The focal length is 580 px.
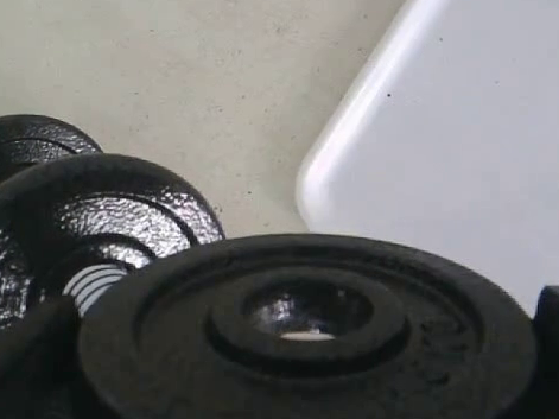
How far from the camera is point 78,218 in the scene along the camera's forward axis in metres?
0.17

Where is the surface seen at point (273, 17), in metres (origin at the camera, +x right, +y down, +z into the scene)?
(-0.004, -0.119, 0.357)

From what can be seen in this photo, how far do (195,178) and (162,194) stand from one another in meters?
0.20

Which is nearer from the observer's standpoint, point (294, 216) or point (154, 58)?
point (294, 216)

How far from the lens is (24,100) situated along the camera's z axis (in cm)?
41.2

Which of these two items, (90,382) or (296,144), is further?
(296,144)

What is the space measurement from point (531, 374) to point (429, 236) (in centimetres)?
23.3

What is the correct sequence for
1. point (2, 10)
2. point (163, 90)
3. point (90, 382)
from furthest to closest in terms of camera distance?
point (2, 10) → point (163, 90) → point (90, 382)

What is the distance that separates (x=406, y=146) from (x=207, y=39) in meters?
0.14

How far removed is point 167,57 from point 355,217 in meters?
0.16

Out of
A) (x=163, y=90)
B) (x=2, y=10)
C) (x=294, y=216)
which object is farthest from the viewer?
(x=2, y=10)

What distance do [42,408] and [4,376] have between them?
0.049 ft

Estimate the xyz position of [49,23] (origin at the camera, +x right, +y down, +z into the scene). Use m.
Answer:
(-0.158, -0.129, 0.408)

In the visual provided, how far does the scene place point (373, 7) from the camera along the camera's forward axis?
0.34 meters

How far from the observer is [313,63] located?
1.142 ft

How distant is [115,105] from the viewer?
390 mm

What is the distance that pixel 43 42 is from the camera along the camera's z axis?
40.9 cm

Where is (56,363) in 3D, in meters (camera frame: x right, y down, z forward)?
(-0.040, 0.028, 0.110)

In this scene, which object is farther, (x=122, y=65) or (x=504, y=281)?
(x=122, y=65)

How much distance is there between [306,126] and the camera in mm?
349

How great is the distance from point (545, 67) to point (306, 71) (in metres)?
0.13

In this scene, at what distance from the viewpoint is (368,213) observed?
33.4 cm

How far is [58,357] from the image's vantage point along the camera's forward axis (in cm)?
11.1
